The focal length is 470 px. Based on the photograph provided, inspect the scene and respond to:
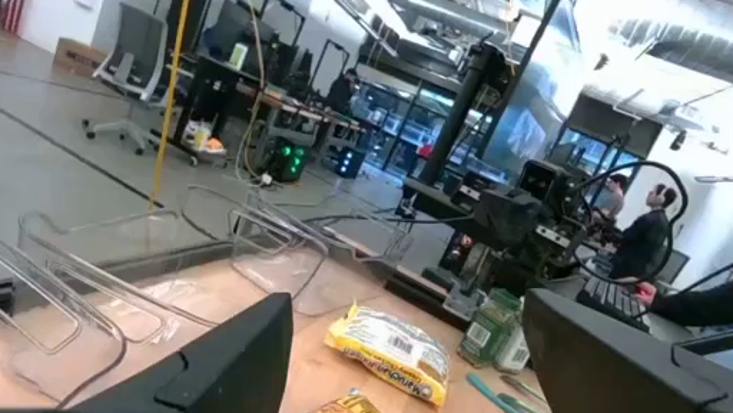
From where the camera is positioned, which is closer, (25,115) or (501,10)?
(25,115)

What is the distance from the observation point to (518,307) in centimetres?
62.4

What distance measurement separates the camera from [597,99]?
5088mm

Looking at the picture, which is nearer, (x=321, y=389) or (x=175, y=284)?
(x=321, y=389)

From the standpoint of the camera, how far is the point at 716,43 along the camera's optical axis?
3936mm

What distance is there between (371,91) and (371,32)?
0.658 m

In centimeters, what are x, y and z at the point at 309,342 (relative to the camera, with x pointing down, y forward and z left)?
(15.0, 51.0, 6.3)

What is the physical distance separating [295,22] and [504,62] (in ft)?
14.163

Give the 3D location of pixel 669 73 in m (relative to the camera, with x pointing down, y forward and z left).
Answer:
(-1.371, 4.842, -3.137)

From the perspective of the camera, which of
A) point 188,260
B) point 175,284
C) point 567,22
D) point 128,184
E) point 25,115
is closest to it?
point 175,284

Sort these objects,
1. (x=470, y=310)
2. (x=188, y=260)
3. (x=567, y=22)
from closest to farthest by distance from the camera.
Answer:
(x=188, y=260)
(x=470, y=310)
(x=567, y=22)

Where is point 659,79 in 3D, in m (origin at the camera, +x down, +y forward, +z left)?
(-1.322, 4.880, -3.057)

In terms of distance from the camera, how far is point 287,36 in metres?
5.089

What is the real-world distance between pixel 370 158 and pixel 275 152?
1089 mm

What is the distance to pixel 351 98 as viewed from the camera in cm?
531.5

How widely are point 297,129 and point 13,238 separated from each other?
10.988ft

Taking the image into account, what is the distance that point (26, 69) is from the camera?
483.9cm

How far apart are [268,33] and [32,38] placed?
109.75 inches

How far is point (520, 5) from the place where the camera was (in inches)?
183.01

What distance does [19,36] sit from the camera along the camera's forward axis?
206.09 inches

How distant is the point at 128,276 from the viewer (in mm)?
466

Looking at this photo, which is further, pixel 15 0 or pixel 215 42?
pixel 15 0

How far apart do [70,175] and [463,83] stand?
2715mm
